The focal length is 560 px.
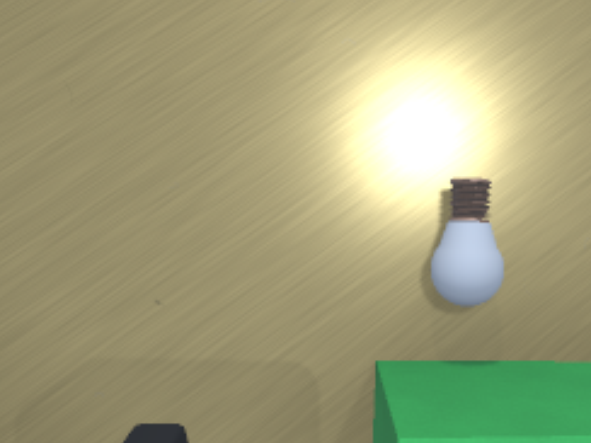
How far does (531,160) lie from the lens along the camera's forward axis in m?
0.159

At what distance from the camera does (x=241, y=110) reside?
16.9cm

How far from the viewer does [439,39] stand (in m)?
0.164

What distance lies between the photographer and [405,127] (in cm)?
16.4

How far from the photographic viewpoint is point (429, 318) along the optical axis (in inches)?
6.30

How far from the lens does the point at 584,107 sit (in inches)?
6.22

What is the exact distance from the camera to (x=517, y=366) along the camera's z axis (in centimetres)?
14.9
